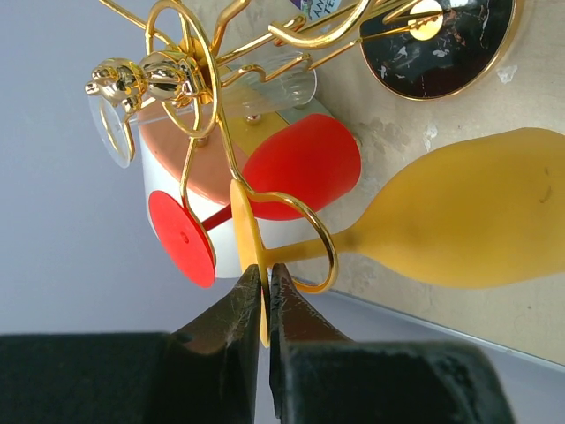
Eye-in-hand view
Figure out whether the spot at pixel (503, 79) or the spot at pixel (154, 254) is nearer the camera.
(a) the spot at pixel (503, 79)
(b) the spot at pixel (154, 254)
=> a
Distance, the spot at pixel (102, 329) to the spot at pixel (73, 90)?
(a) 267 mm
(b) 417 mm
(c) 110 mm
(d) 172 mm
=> b
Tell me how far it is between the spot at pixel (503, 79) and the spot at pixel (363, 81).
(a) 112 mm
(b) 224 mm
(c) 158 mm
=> c
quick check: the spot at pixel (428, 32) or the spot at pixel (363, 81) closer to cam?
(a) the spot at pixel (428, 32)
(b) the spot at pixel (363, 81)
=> a
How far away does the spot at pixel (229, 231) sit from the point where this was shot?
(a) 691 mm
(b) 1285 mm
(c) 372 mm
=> c
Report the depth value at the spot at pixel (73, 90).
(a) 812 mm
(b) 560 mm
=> b
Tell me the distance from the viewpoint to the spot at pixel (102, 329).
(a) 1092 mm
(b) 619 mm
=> b
